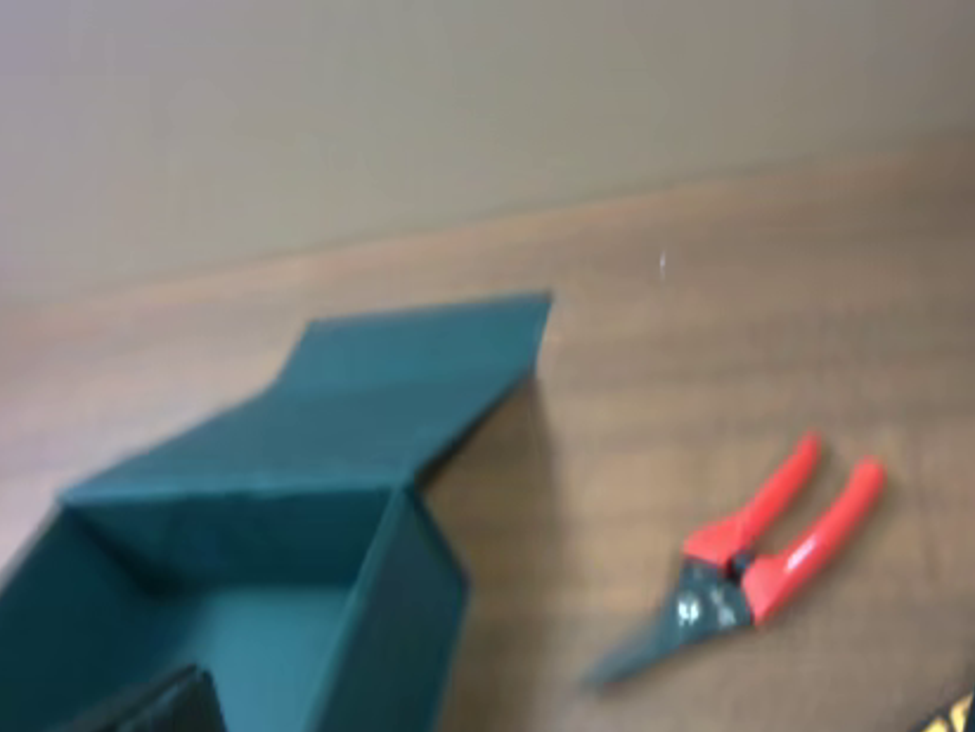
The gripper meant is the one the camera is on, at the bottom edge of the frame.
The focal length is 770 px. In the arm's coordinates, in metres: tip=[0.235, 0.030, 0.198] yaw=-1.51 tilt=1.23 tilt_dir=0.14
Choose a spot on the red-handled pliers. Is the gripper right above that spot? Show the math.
Red-handled pliers: pixel (737, 583)
Going straight down, the gripper lands: below the picture
Error right in the picture ≈ 0.015 m
Error up in the picture ≈ 0.147 m
Picture right, in the arm's axes = (cos(yaw), sin(yaw)) = (cos(-1.51), sin(-1.51)) = (0.061, -0.998)
Picture up, in the arm's axes = (-sin(yaw), cos(yaw)) = (0.998, 0.061)
Move = error right · picture right + error up · picture up = 0.015 · (0.061, -0.998) + 0.147 · (0.998, 0.061) = (0.148, -0.006) m
Target = tip + move = (0.235, 0.030) + (0.148, -0.006) = (0.383, 0.024) m
Distance to move = √(0.148² + (-0.006)²) = 0.148 m
Lined up (within 0.02 m)? 0.148 ≥ 0.02, so no
